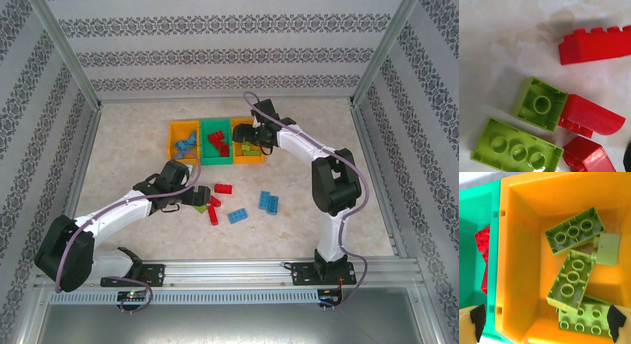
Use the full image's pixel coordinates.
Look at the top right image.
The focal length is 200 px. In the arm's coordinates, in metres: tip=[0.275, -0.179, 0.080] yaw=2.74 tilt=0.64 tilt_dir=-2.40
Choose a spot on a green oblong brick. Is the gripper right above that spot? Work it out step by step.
Green oblong brick: pixel (517, 152)
Where the gripper would land: (499, 130)
Error right in the image ≈ 0.015 m
Error up in the image ≈ -0.017 m
Image right, in the arm's axes = (cos(yaw), sin(yaw)) = (cos(2.74), sin(2.74)) = (-0.920, 0.391)
Image up, in the arm's axes = (-sin(yaw), cos(yaw)) = (-0.391, -0.920)
Move = error right × image right + error up × image up = 0.015 × (-0.920, 0.391) + (-0.017) × (-0.391, -0.920) = (-0.007, 0.022) m
Goal = tip + move = (0.275, -0.179) + (-0.007, 0.022) = (0.268, -0.157) m
Distance to move = √((-0.007)² + 0.022²) = 0.023 m
Lined up (within 0.02 m)? 0.023 ≥ 0.02, so no
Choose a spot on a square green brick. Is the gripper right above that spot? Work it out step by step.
Square green brick: pixel (540, 103)
Where the gripper would land: (499, 130)
Error right in the image ≈ 0.029 m
Error up in the image ≈ 0.020 m
Image right, in the arm's axes = (cos(yaw), sin(yaw)) = (cos(2.74), sin(2.74)) = (-0.920, 0.391)
Image up, in the arm's axes = (-sin(yaw), cos(yaw)) = (-0.391, -0.920)
Move = error right × image right + error up × image up = 0.029 × (-0.920, 0.391) + 0.020 × (-0.391, -0.920) = (-0.035, -0.007) m
Goal = tip + move = (0.275, -0.179) + (-0.035, -0.007) = (0.240, -0.186) m
Distance to move = √((-0.035)² + (-0.007)²) = 0.036 m
Lined up (within 0.02 m)? 0.036 ≥ 0.02, so no
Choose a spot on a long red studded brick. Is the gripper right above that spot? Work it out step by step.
Long red studded brick: pixel (603, 44)
Where the gripper would land: (499, 130)
Error right in the image ≈ 0.073 m
Error up in the image ≈ 0.065 m
Image right, in the arm's axes = (cos(yaw), sin(yaw)) = (cos(2.74), sin(2.74)) = (-0.920, 0.391)
Image up, in the arm's axes = (-sin(yaw), cos(yaw)) = (-0.391, -0.920)
Move = error right × image right + error up × image up = 0.073 × (-0.920, 0.391) + 0.065 × (-0.391, -0.920) = (-0.093, -0.031) m
Goal = tip + move = (0.275, -0.179) + (-0.093, -0.031) = (0.182, -0.210) m
Distance to move = √((-0.093)² + (-0.031)²) = 0.098 m
Lined up (within 0.02 m)? 0.098 ≥ 0.02, so no
